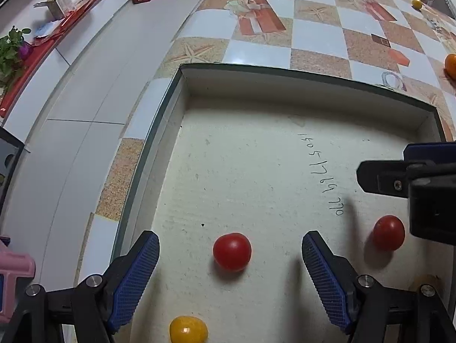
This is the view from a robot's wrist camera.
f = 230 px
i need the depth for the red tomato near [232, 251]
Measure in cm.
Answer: 12 cm.
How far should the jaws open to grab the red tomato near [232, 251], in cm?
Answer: 2 cm.
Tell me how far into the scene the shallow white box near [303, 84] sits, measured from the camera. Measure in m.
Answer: 0.15 m.
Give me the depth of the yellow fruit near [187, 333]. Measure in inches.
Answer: 4 in.
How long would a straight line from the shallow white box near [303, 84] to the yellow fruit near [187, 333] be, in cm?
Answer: 18 cm.
